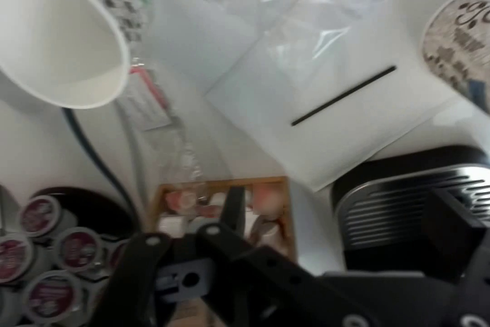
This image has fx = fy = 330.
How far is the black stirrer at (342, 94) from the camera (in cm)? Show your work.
Actual size: about 12.1 cm
Edges: (290, 124), (395, 66)
Size in the image = sqrt((395 - 290)^2 + (124 - 66)^2) = 120 px
Distance from the camera = focal length * actual size / size in the image = 330 * 12.1 / 120 = 33.3 cm
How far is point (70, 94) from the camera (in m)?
0.238
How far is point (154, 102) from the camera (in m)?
0.354
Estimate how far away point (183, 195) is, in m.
0.424
